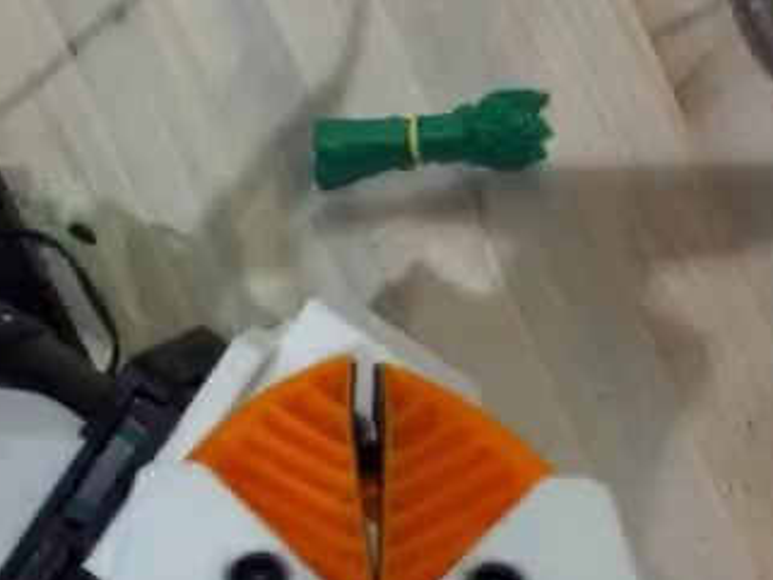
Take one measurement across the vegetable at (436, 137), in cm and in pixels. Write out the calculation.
Actual size ≈ 9.7 cm
Edges: (311, 151), (550, 125)
Apparent size = √((550 - 311)² + (151 - 125)²) = 240 px
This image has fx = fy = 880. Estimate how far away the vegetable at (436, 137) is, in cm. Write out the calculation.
Distance = focal length · actual size / apparent size = 880 · 9.7 / 240 = 35.6 cm
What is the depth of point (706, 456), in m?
0.378
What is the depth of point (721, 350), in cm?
37.0
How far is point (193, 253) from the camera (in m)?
0.406
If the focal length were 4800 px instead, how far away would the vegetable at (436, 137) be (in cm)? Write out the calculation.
Distance = focal length · actual size / apparent size = 4800 · 9.7 / 240 = 194.0 cm
